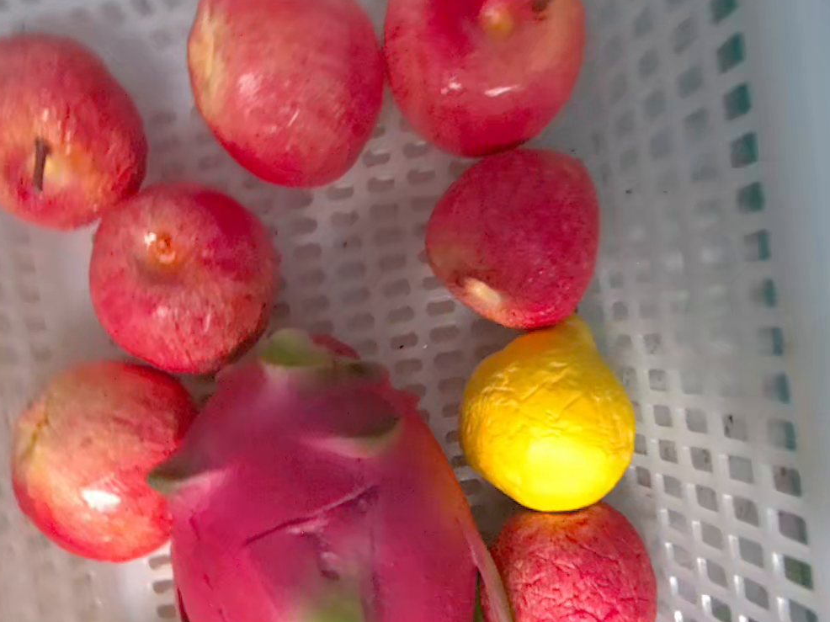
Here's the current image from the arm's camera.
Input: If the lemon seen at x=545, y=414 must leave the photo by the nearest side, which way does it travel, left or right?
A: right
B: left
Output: A
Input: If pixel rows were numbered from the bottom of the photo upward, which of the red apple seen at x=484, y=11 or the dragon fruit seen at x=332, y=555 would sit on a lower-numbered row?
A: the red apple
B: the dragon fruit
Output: B
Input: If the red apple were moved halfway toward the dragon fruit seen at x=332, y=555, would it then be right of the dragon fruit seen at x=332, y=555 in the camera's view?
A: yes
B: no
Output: A
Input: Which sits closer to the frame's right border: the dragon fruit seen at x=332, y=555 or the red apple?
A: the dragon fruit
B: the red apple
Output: B
